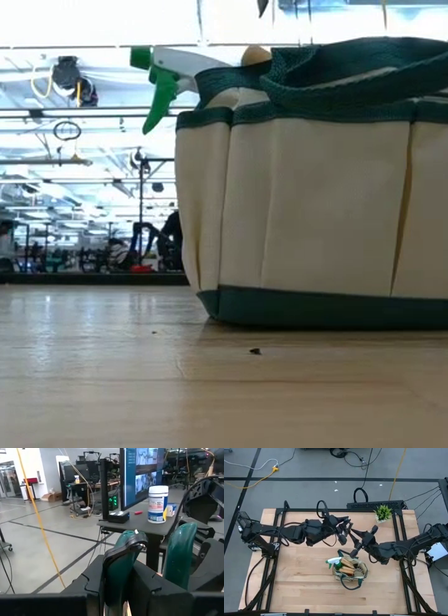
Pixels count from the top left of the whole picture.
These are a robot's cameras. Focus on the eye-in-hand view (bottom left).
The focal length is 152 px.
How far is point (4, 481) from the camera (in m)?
6.24
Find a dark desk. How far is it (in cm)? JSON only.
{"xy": [134, 524], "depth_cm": 97.4}
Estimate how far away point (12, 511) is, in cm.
593.1
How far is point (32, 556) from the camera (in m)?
2.94
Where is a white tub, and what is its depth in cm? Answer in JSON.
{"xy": [157, 503], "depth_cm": 90.3}
